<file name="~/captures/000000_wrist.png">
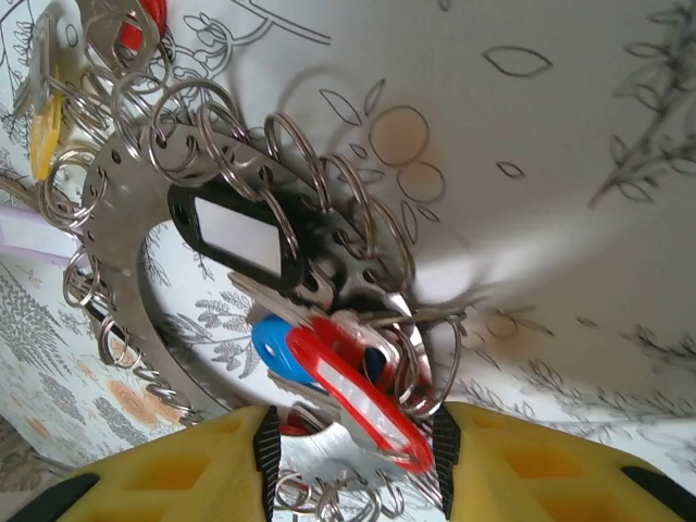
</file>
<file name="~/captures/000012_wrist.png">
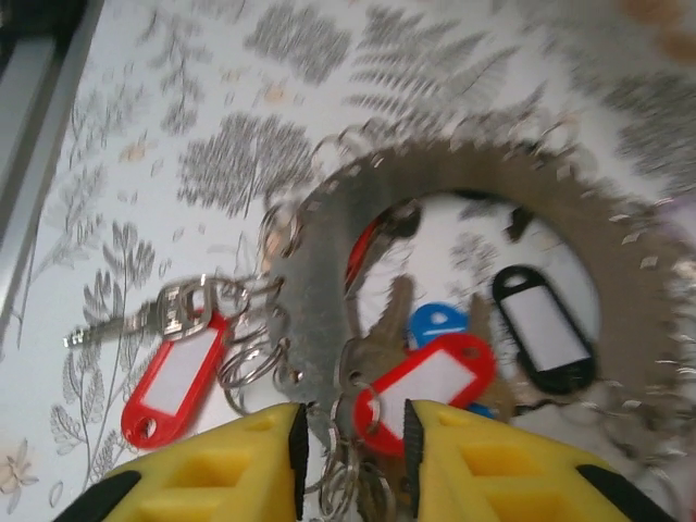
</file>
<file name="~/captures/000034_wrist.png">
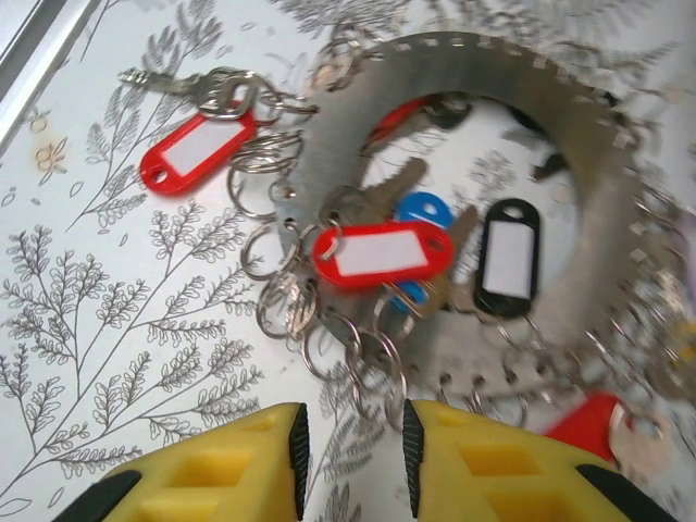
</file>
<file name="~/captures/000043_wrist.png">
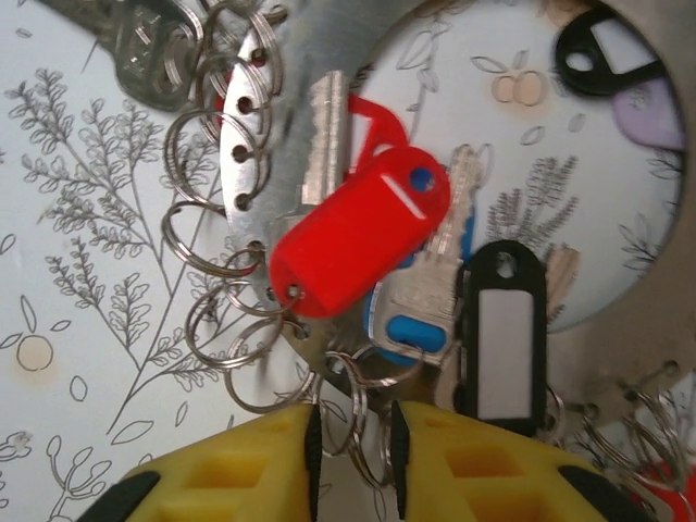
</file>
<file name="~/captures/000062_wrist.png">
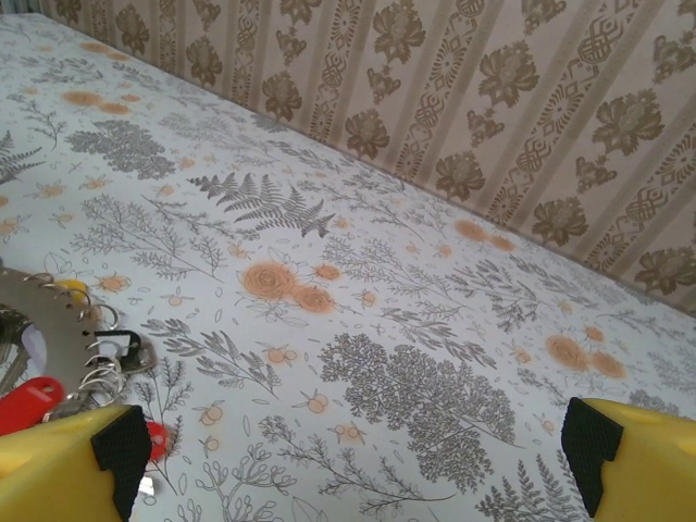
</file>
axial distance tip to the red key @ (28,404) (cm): 11
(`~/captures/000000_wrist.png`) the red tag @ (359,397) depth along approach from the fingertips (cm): 1
